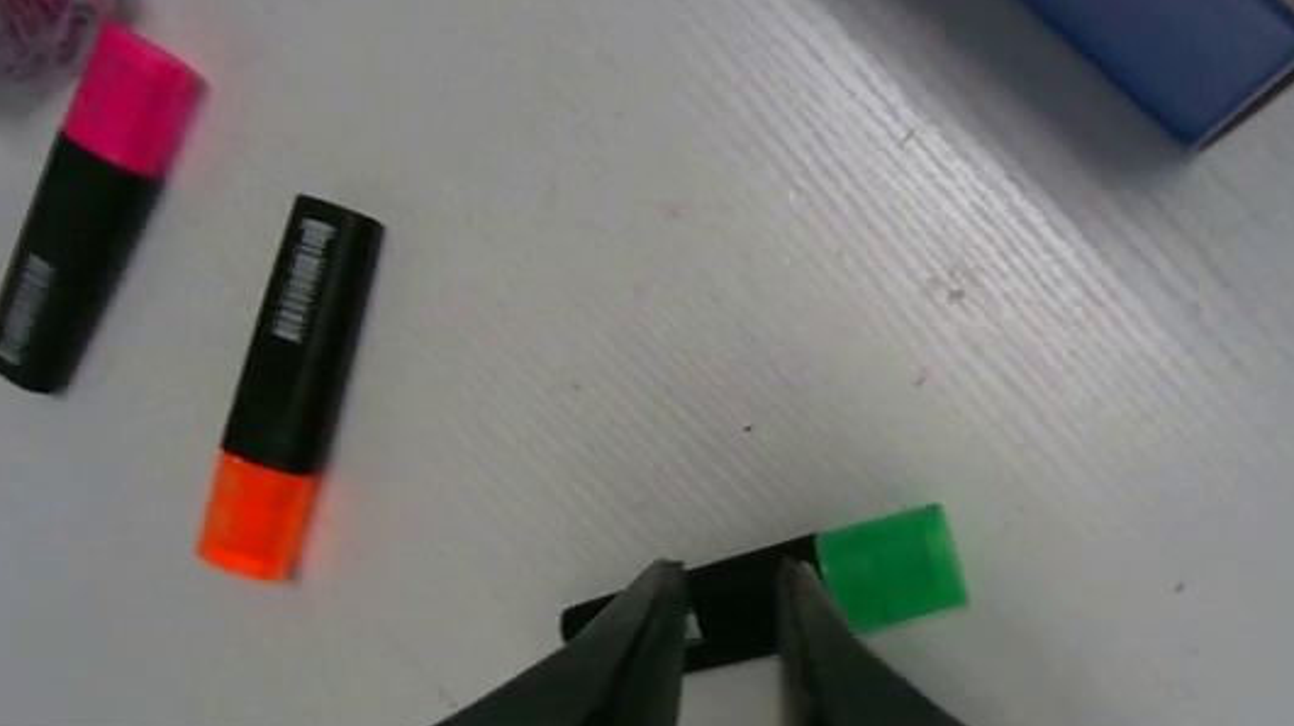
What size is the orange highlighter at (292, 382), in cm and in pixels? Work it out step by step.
Actual span: about 10.3 cm
Edges: (240, 573), (341, 209)
Apparent span = sqrt((341 - 240)^2 + (573 - 209)^2) = 378 px
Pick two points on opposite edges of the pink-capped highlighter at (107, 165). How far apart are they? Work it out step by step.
Actual span: about 10.5 cm
Edges: (16, 384), (157, 47)
Apparent span = sqrt((157 - 16)^2 + (384 - 47)^2) = 365 px
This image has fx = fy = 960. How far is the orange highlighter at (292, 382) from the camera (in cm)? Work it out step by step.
Depth = focal length * actual span / apparent span = 960 * 10.3 / 378 = 26.2 cm
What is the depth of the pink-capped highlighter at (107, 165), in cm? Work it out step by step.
Depth = focal length * actual span / apparent span = 960 * 10.5 / 365 = 27.6 cm
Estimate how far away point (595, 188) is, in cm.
25.0
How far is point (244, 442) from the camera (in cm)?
25.7
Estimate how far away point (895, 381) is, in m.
0.242
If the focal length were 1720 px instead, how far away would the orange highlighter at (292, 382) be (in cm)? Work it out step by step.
Depth = focal length * actual span / apparent span = 1720 * 10.3 / 378 = 46.9 cm
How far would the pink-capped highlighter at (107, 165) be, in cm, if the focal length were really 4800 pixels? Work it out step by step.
Depth = focal length * actual span / apparent span = 4800 * 10.5 / 365 = 138.1 cm
